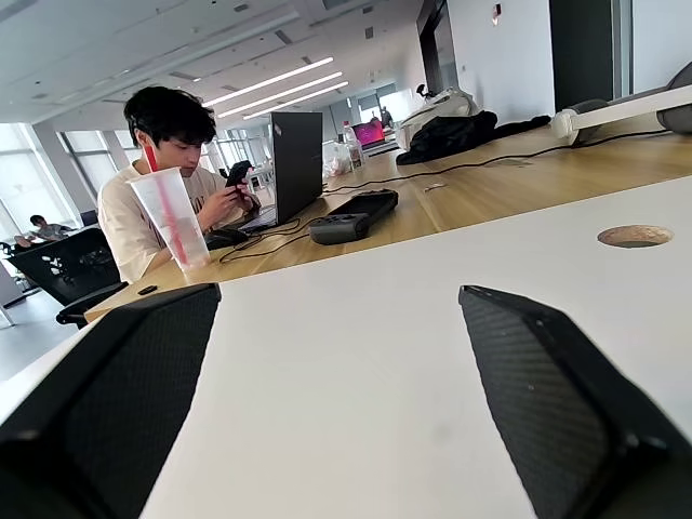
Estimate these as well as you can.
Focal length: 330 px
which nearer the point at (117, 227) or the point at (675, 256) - The point at (675, 256).
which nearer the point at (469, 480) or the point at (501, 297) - The point at (501, 297).
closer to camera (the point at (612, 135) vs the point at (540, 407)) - The point at (540, 407).
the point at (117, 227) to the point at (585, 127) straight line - 1.137 m.
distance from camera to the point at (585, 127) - 0.595 m.
